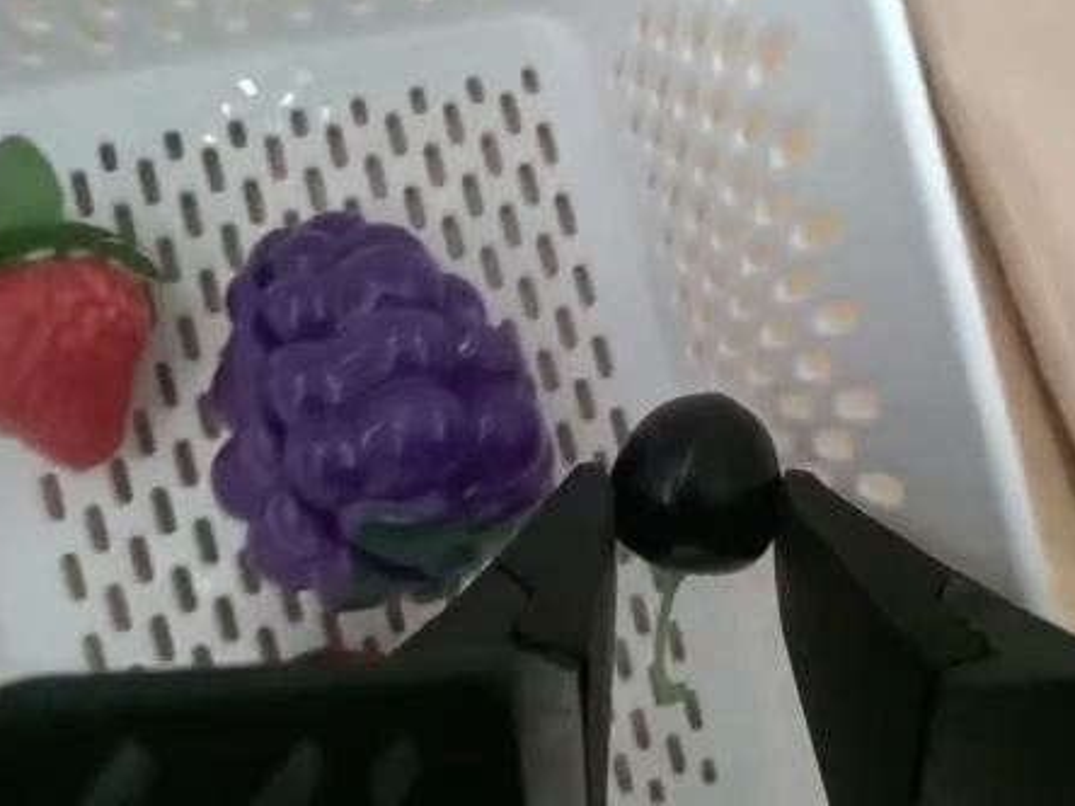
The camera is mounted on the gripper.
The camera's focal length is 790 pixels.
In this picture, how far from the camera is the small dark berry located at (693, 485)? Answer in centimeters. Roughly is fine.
9 cm

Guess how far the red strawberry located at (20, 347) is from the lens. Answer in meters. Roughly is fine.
0.11 m

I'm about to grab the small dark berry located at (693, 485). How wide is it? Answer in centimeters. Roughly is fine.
2 cm

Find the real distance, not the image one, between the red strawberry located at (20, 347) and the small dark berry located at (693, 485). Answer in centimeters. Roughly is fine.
9 cm

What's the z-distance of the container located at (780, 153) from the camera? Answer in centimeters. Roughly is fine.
10 cm

